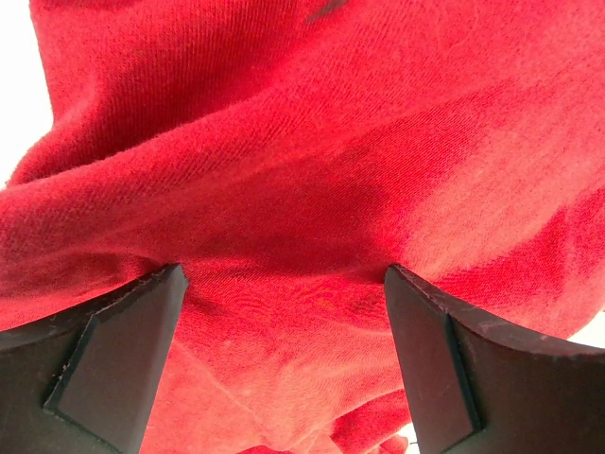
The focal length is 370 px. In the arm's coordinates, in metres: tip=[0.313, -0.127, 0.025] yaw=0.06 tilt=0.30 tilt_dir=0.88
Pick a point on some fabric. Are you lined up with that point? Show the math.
Fabric: at (285, 148)
Spot straight below the gripper: (282, 272)
Gap right in the image ~ 0.001 m
Gap up in the image ~ 0.057 m
Image right, in the arm's axes = (cos(yaw), sin(yaw)) = (cos(0.06), sin(0.06)) = (0.998, 0.060)
Image up, in the arm's axes = (-sin(yaw), cos(yaw)) = (-0.060, 0.998)
Move = gap right * image right + gap up * image up = 0.001 * (0.998, 0.060) + 0.057 * (-0.060, 0.998) = (-0.002, 0.057) m
Target = tip + move = (0.313, -0.127) + (-0.002, 0.057) = (0.311, -0.070) m
Distance to move = sqrt((-0.002)**2 + 0.057**2) = 0.057 m
Lined up (within 0.02 m)? 0.057 >= 0.02, so no
